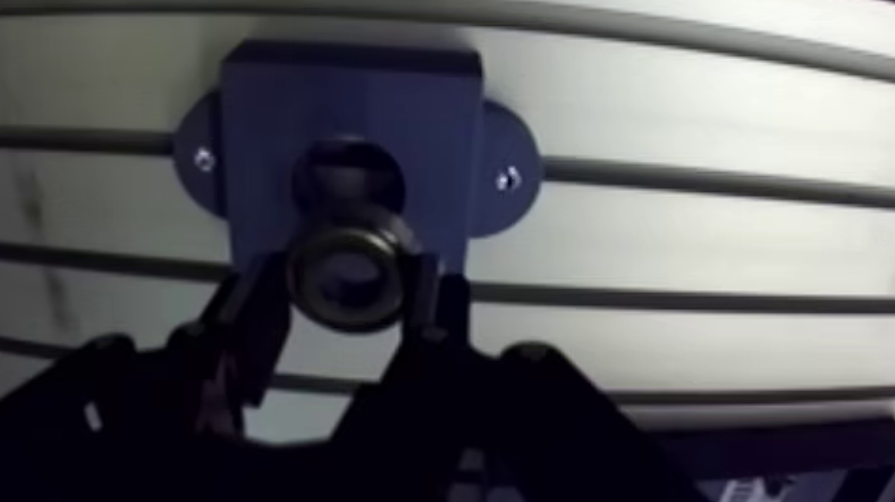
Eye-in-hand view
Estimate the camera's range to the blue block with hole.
around 20.5cm
